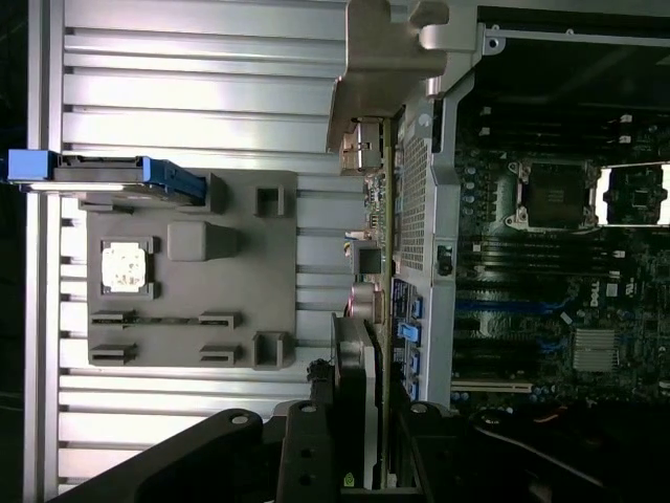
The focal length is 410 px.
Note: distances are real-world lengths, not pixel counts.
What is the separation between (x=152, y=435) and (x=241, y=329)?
15.3 centimetres

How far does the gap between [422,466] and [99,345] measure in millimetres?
439

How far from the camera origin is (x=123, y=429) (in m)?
0.444

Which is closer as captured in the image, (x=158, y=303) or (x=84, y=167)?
(x=84, y=167)

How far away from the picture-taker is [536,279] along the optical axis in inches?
16.74

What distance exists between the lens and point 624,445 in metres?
0.346

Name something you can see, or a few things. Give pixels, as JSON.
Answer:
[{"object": "gpu", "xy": [385, 210]}]

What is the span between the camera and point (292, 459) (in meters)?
0.082

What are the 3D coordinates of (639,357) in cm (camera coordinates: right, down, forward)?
(32.4, 10.7, 43.3)

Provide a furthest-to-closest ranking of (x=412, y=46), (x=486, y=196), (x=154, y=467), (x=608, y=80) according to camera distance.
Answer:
(x=486, y=196) > (x=608, y=80) > (x=412, y=46) > (x=154, y=467)

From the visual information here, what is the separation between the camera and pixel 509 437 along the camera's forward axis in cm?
9.4

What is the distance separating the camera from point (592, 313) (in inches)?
16.88

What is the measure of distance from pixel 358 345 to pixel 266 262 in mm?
309

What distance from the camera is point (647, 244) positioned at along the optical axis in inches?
16.82

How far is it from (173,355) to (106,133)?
24.5 cm

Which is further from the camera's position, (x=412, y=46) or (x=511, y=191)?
(x=511, y=191)

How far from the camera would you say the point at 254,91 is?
432 millimetres

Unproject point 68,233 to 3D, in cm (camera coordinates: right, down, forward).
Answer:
(-28.3, -2.5, 43.5)
